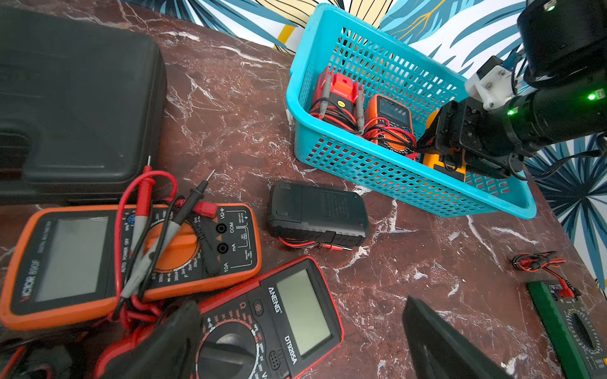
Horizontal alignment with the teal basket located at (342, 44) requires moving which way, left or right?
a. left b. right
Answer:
b
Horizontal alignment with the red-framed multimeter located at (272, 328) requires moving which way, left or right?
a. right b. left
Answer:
b
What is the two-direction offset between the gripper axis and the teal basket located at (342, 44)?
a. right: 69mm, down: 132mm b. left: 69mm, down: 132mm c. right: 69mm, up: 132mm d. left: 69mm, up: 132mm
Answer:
c
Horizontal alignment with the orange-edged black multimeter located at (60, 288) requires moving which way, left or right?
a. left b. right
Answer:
a
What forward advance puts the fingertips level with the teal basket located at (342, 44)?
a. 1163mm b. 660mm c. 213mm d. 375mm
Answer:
d
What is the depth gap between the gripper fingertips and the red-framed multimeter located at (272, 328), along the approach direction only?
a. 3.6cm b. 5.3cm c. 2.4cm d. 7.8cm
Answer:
b
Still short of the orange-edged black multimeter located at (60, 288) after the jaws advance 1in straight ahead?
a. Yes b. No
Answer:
a
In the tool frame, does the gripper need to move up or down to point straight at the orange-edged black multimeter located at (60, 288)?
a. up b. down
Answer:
b
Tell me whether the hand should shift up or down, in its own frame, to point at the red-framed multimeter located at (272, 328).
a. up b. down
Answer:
b
